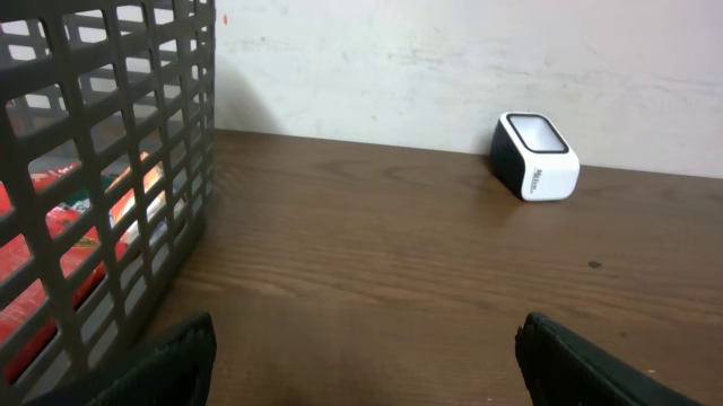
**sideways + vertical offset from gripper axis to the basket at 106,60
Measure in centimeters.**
You'd move 12.6 centimeters left and 5.7 centimeters up.

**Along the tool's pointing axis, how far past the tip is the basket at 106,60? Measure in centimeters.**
It's 12.0 centimeters.

